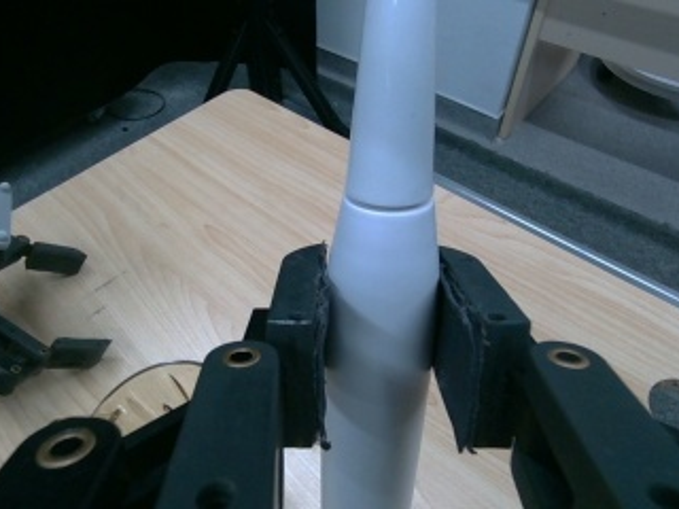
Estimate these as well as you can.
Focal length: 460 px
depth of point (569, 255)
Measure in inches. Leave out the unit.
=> 15.5
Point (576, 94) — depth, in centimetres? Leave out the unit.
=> 158.9
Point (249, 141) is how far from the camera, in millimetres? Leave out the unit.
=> 504
